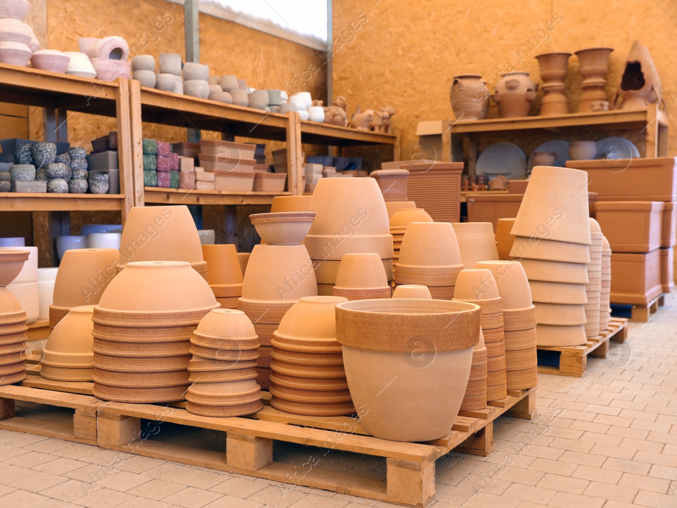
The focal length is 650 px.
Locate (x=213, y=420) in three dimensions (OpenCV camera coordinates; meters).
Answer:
(-0.47, 0.63, 2.47)

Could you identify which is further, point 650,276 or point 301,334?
point 650,276

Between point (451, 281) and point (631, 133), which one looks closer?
point (451, 281)

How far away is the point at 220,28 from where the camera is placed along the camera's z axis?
8.29 metres

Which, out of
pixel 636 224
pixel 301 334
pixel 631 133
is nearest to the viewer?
pixel 301 334

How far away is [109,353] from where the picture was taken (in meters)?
2.63

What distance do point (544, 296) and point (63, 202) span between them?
354 cm

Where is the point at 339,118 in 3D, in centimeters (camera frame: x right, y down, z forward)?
(1, -173, 833)

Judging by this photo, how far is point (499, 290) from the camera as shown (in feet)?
9.86

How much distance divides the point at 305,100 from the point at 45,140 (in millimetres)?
2933

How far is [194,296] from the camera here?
2.74 meters

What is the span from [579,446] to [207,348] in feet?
5.15

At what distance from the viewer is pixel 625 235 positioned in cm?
566

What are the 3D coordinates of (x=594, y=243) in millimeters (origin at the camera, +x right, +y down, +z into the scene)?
(1628, -64, 4215)

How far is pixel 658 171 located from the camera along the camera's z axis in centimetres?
600

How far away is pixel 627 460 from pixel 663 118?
249 inches

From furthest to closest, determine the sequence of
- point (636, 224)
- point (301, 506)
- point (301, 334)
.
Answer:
point (636, 224)
point (301, 334)
point (301, 506)

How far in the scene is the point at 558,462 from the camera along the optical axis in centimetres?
254

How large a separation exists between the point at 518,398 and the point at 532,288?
114 cm

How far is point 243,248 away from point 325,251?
595 centimetres

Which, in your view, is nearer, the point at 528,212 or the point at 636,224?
the point at 528,212

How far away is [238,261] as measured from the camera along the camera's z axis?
3445 mm

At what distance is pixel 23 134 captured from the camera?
651cm
